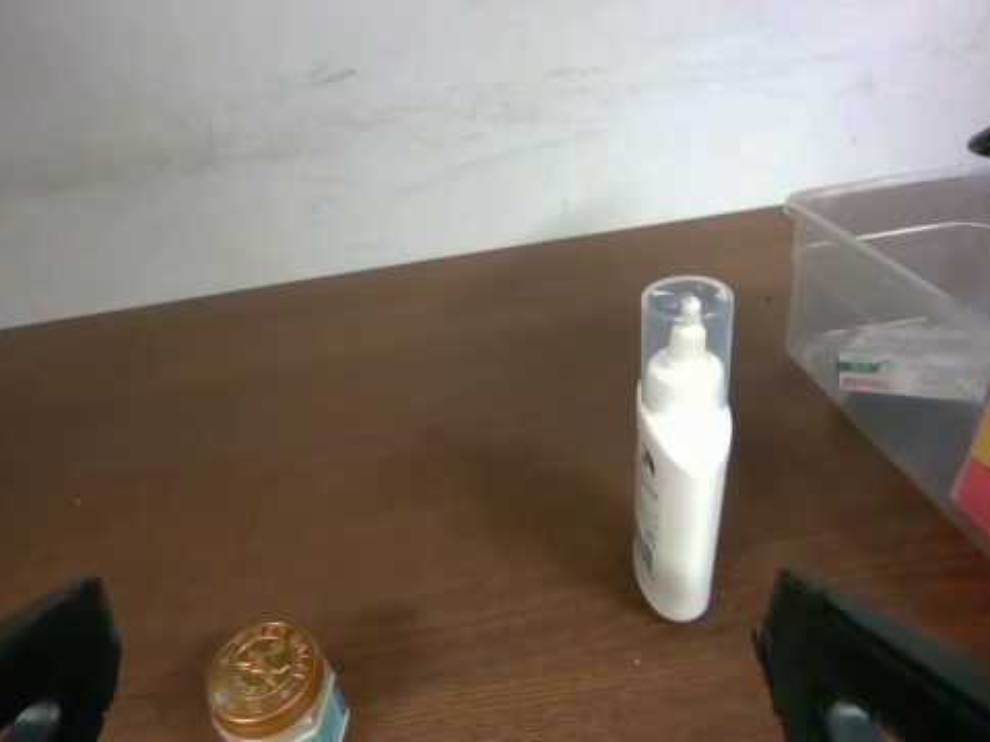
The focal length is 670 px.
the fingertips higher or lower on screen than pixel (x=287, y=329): lower
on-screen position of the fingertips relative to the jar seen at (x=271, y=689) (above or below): above
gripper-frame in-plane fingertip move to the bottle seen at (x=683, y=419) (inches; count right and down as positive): 3.2, 1.6
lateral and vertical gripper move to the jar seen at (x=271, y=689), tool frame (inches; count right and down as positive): -2.2, 4.6
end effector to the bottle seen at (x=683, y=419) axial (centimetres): 12.5
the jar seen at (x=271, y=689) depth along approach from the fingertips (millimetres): 79
